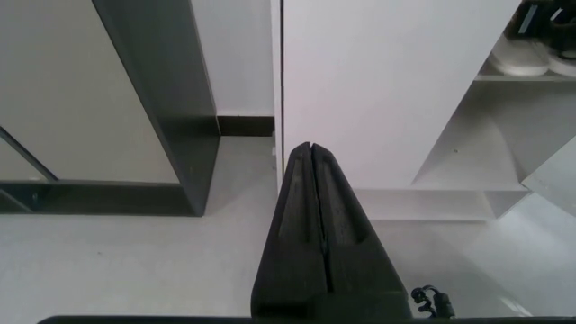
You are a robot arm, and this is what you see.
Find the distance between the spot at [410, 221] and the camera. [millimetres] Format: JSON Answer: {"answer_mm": 761}
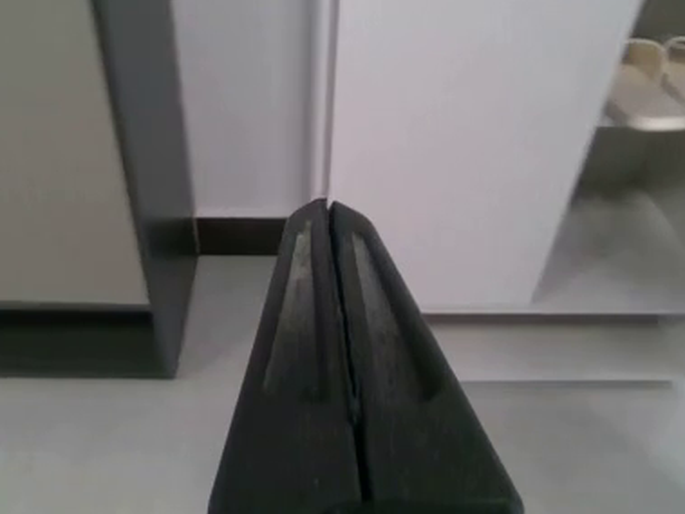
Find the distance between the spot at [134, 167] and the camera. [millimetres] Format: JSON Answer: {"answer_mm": 615}
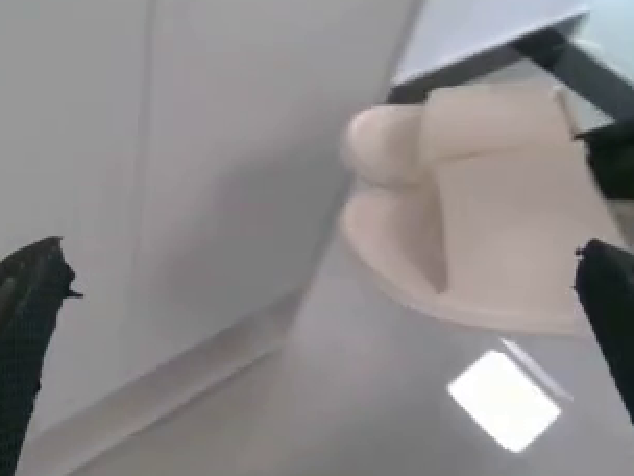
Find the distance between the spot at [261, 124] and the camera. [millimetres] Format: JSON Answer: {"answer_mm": 569}
